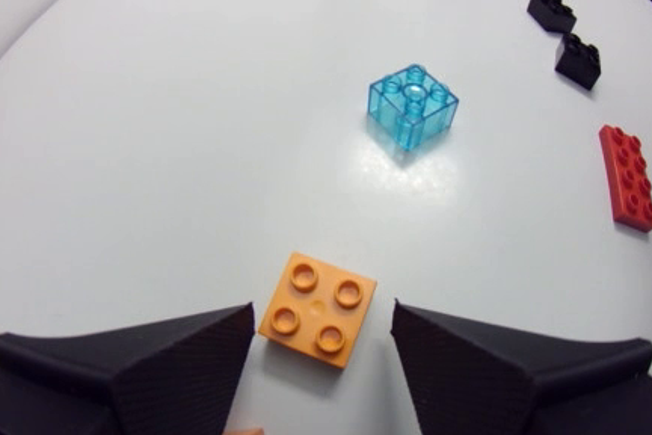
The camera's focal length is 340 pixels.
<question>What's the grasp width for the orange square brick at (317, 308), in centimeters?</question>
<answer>That'd be about 3.1 cm.</answer>
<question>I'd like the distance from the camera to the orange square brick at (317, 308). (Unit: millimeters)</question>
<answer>The depth is 109 mm.</answer>
